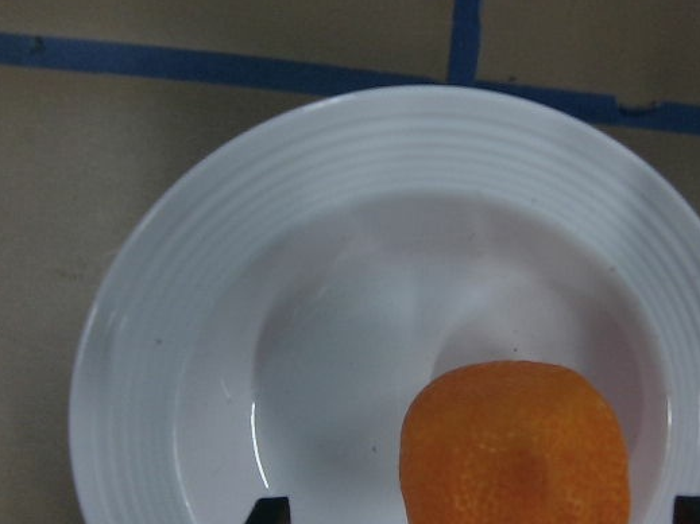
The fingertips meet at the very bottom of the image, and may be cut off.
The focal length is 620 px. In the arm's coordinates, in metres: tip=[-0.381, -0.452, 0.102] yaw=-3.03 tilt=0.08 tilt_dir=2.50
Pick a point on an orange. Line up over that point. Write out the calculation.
Orange: pixel (514, 451)
Spot straight below the gripper: (463, 467)
Gap right in the image ~ 0.016 m
Gap up in the image ~ 0.004 m
Image right, in the arm's axes = (cos(yaw), sin(yaw)) = (cos(-3.03), sin(-3.03)) = (-0.994, -0.111)
Image up, in the arm's axes = (-sin(yaw), cos(yaw)) = (0.111, -0.994)
Move = gap right * image right + gap up * image up = 0.016 * (-0.994, -0.111) + 0.004 * (0.111, -0.994) = (-0.015, -0.006) m
New position = tip + move = (-0.381, -0.452) + (-0.015, -0.006) = (-0.396, -0.458) m
Distance to move = sqrt((-0.015)**2 + (-0.006)**2) = 0.016 m
Lined up already (within 0.02 m)? 0.016 < 0.02, so yes
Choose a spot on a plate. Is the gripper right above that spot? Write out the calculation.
Plate: pixel (379, 240)
Spot straight below the gripper: (463, 467)
Gap right in the image ~ -0.024 m
Gap up in the image ~ 0.065 m
Image right, in the arm's axes = (cos(yaw), sin(yaw)) = (cos(-3.03), sin(-3.03)) = (-0.994, -0.111)
Image up, in the arm's axes = (-sin(yaw), cos(yaw)) = (0.111, -0.994)
Move = gap right * image right + gap up * image up = -0.024 * (-0.994, -0.111) + 0.065 * (0.111, -0.994) = (0.031, -0.062) m
New position = tip + move = (-0.381, -0.452) + (0.031, -0.062) = (-0.350, -0.514) m
Distance to move = sqrt(0.031**2 + (-0.062)**2) = 0.069 m
Lined up (within 0.02 m)? 0.069 >= 0.02, so no
